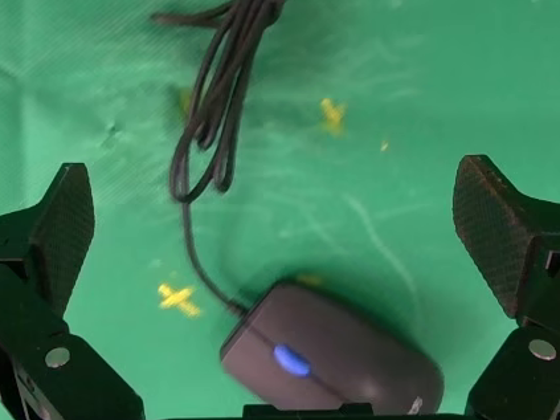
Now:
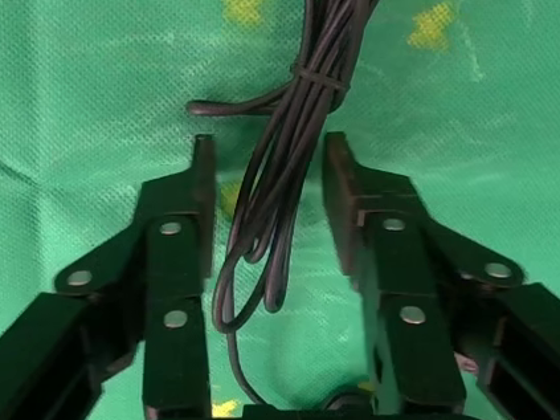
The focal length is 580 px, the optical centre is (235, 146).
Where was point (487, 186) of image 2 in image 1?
[406, 100]
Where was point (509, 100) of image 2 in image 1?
[423, 24]
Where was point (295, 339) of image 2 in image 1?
[243, 232]
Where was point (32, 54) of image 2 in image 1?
out of view
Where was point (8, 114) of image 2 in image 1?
out of view
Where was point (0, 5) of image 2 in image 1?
out of view
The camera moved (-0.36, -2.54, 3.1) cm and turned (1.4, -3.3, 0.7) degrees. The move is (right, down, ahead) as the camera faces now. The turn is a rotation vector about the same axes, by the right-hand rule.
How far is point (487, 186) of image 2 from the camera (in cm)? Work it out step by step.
Match in image 1: (406, 100)
Lens distortion: small
Without the rotation = (406, 100) rotated by (-1.4, 3.3, -0.7) degrees = (442, 111)
Shift in y = 111 - 186 = -75 px
Pixels from centre = 111 - 146 = -35 px
Depth = (focal length * move down - pixels from centre * move ahead) / shift = (580 * (-2.54) - (-35) * 3.1) / (-75) = (-1473.2 - (-108.5)) / (-75) = -1364.7 / (-75) = 18.2 cm
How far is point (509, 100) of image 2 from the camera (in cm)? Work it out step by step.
Match in image 1: (423, 24)
Lens distortion: small
Without the rotation = (423, 24) rotated by (-1.4, 3.3, -0.7) degrees = (458, 34)
Shift in y = 34 - 100 = -66 px
Pixels from centre = 34 - 146 = -112 px
Depth = (focal length * move down - pixels from centre * move ahead) / shift = (580 * (-2.54) - (-112) * 3.1) / (-66) = (-1473.2 - (-347.2)) / (-66) = -1126 / (-66) = 17.1 cm
